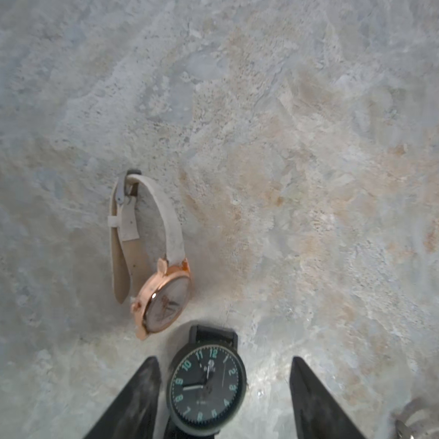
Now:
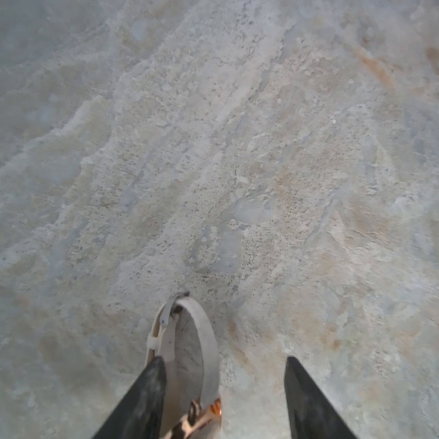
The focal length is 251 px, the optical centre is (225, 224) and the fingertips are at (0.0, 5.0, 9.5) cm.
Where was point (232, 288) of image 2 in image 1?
[183, 140]
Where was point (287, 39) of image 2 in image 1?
out of view
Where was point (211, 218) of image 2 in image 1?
[162, 68]
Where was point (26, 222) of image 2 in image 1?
out of view
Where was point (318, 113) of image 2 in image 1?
out of view
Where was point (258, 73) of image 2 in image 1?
out of view
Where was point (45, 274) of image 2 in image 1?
out of view
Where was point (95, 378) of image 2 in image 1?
[44, 211]
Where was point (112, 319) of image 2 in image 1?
[60, 155]
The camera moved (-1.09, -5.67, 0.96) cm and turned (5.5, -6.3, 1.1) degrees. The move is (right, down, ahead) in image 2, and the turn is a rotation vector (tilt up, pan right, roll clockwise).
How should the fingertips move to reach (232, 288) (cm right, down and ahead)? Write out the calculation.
Match in image 1: (183, 140)
Lens distortion: small, but non-square pixels can throw off triangulation
Estimated depth ≈ 12.2 cm
Right of the camera ≈ 0.3 cm
Down from the camera ≈ 2.9 cm
Offset = (right, down, depth) − fingertips = (0.3, 2.9, 12.2) − (0.0, 5.0, 9.5) = (0.3, -2.1, 2.7) cm
If I closed now, would that point be between the fingertips? no
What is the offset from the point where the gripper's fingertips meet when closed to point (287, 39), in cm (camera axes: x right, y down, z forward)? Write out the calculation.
Match in image 1: out of view, so can't triangulate
Estimated depth ≈ 13.7 cm
Right of the camera ≈ 3.4 cm
Down from the camera ≈ -9.5 cm
Offset = (right, down, depth) − fingertips = (3.4, -9.5, 13.7) − (0.0, 5.0, 9.5) = (3.4, -14.5, 4.2) cm
If I closed now, would that point be between the fingertips? no
